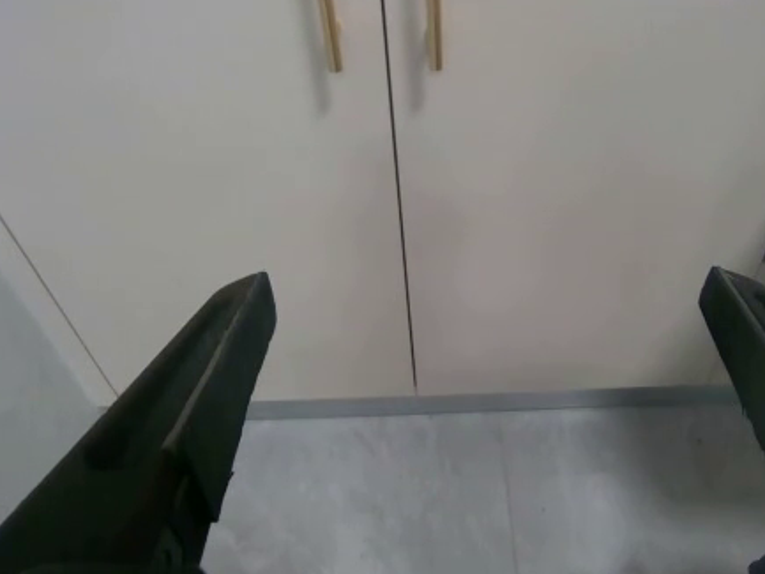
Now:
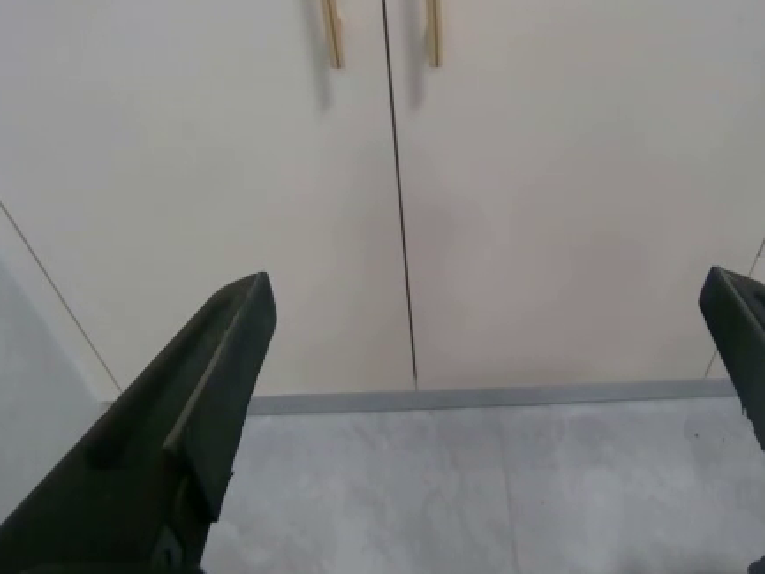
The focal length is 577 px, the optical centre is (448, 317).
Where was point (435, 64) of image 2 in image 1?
[436, 67]
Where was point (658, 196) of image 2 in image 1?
[660, 200]
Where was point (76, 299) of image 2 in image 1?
[72, 303]
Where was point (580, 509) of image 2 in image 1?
[581, 515]
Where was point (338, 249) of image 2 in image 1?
[336, 253]
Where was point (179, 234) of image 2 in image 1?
[176, 237]
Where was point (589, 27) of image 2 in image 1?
[590, 29]
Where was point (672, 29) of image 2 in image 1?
[675, 31]
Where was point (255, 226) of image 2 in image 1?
[252, 230]
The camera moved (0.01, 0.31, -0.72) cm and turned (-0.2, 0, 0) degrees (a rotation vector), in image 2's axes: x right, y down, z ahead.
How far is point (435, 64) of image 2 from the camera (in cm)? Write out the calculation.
In image 1: (436, 67)
Lens distortion: small
Without the rotation = (436, 67) rotated by (0.2, 0, 0) degrees = (436, 65)
Parallax in x = 436 - 435 = 1 px, too small to triangulate
Depth ~ 48.3 cm
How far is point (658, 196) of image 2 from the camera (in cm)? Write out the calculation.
In image 1: (660, 200)
Lens distortion: small
Without the rotation = (660, 200) rotated by (0.2, 0, 0) degrees = (660, 198)
Parallax in x = 660 - 658 = 2 px, too small to triangulate
Depth ~ 61.9 cm
